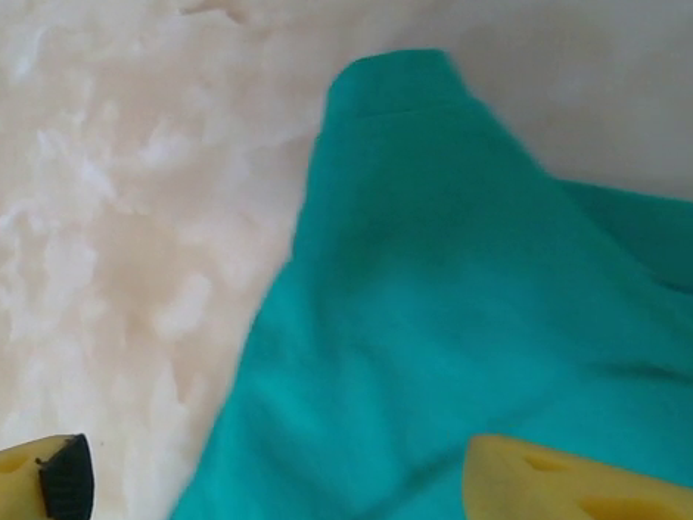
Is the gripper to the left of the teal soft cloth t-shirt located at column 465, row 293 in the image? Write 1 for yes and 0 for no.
1
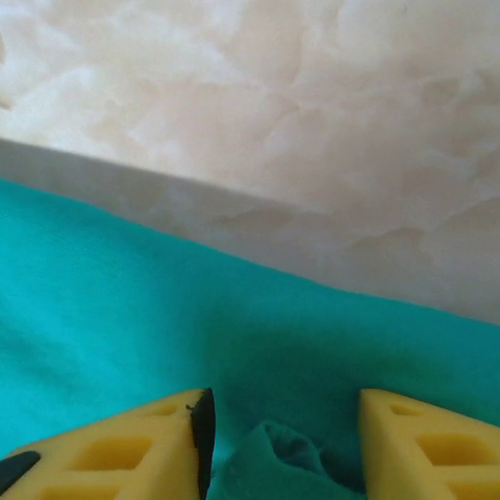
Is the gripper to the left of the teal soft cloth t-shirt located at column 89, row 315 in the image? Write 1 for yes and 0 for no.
0
